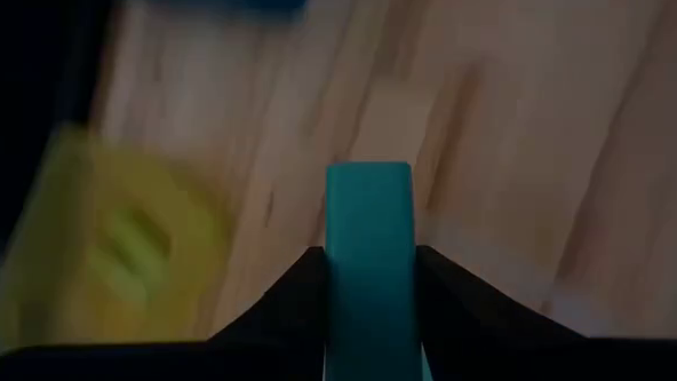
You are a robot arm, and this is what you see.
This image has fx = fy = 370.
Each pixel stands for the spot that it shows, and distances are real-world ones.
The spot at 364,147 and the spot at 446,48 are 7.7cm apart.
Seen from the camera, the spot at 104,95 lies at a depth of 32.6cm.
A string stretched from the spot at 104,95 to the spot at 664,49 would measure 39.8cm.
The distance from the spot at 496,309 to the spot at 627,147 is 18.1cm.
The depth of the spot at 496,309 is 6.7cm.
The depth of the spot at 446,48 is 22.5cm.
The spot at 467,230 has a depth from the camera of 22.0cm.
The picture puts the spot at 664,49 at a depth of 18.8cm.
